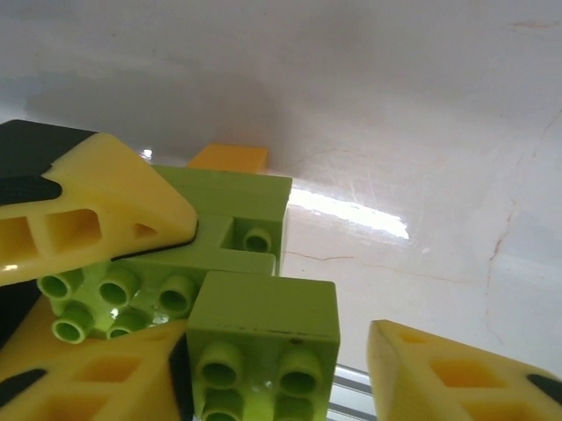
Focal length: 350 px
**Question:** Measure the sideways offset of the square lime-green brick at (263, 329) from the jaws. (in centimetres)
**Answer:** left by 0.4

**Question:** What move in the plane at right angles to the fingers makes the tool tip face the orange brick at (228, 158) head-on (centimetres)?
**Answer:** left by 2.7; up by 2.0

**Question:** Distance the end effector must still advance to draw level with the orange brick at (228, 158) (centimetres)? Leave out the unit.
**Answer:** 9.1

